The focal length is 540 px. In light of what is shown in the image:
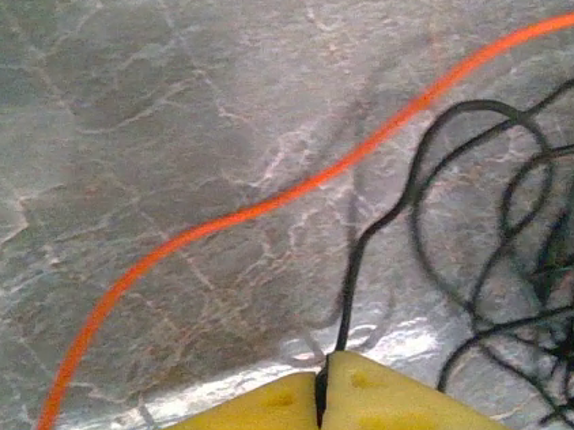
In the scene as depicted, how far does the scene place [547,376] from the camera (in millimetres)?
128

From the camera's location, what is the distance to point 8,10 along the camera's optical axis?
0.083m

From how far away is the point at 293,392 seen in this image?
0.080m

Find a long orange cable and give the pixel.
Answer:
(335,173)

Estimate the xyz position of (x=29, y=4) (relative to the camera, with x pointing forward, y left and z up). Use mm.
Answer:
(83, 40, 33)

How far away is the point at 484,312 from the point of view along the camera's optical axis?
0.119 metres

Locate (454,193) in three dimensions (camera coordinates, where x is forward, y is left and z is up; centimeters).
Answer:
(10.9, -3.5, 0.4)

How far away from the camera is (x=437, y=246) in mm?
112

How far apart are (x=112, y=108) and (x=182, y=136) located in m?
0.012

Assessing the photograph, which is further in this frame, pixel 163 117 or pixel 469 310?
pixel 469 310

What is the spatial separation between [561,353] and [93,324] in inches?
4.09

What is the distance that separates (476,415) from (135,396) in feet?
0.210

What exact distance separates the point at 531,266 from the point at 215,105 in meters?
0.078

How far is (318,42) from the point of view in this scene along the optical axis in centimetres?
9.5

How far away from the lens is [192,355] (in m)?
0.104

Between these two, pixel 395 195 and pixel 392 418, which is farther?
pixel 395 195

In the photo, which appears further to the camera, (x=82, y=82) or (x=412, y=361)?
(x=412, y=361)

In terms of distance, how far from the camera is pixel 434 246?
4.39 inches
